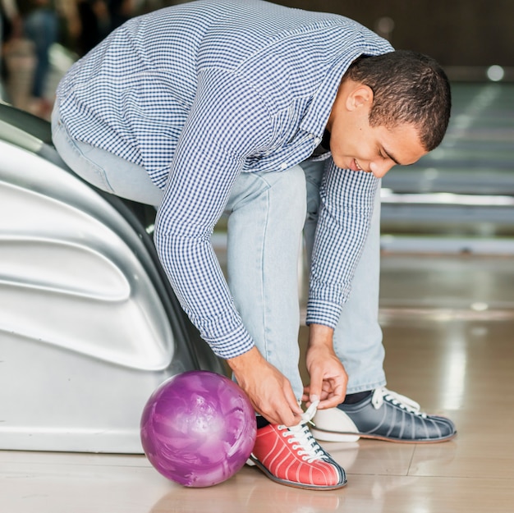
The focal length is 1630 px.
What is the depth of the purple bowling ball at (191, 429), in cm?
304.2
